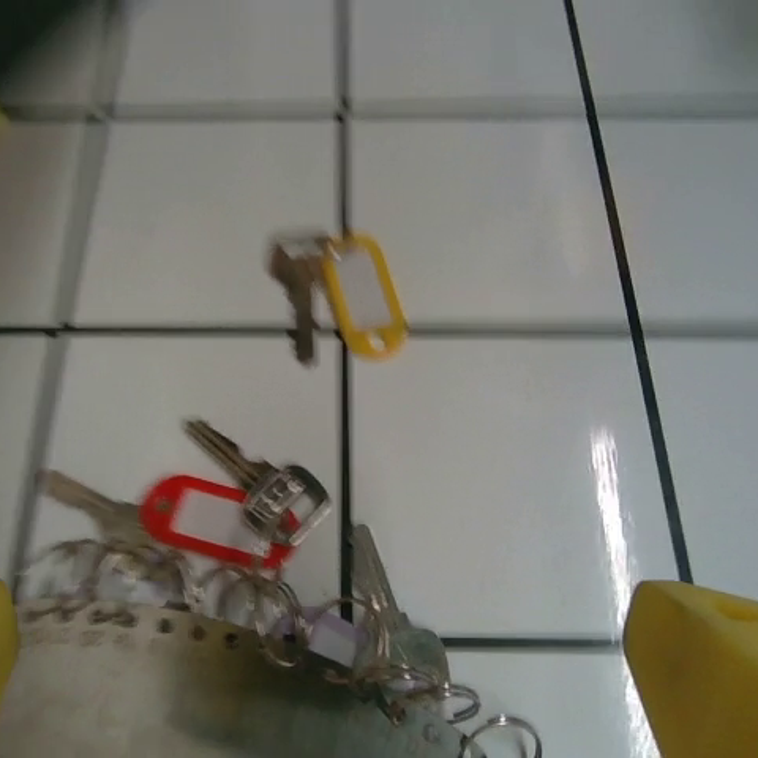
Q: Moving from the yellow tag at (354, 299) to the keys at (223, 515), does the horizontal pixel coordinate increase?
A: No.
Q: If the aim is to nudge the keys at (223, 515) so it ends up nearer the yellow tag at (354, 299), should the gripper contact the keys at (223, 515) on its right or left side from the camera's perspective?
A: Left.
